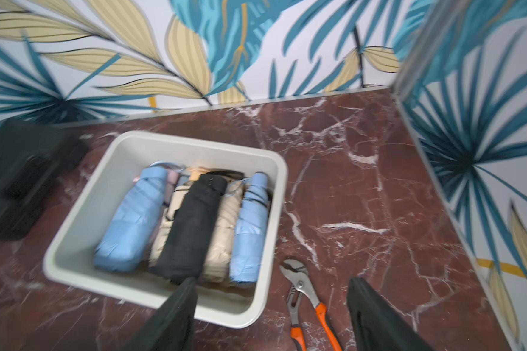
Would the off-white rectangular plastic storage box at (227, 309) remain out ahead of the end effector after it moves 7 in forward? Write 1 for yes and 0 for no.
0

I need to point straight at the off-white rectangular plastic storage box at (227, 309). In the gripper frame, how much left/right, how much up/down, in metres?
Shift 0.056 m left and 0.156 m down.

